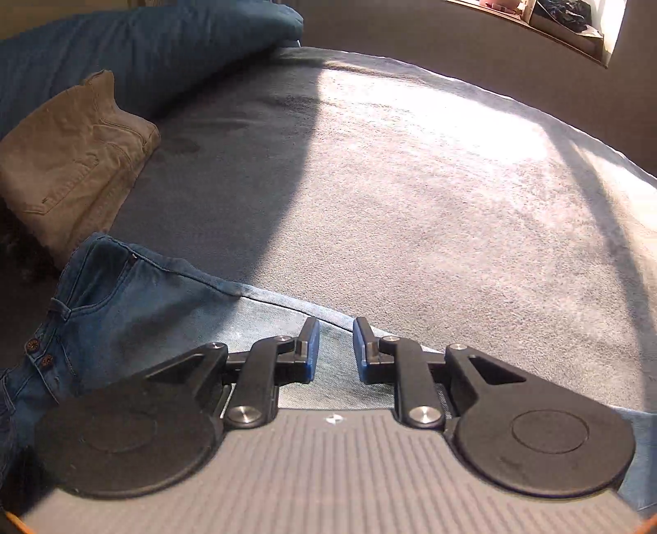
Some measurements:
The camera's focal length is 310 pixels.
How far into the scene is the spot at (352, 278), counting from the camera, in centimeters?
24.2 cm

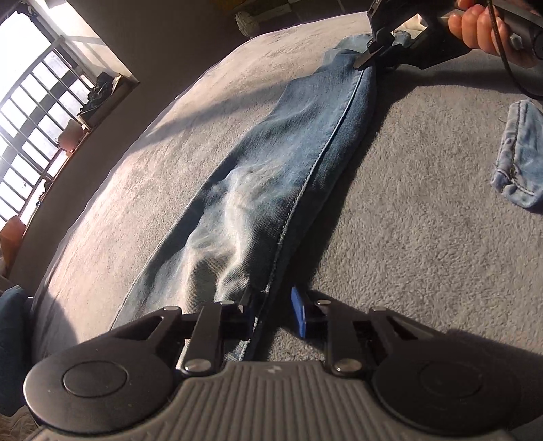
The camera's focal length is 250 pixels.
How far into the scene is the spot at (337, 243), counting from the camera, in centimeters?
15.2 cm

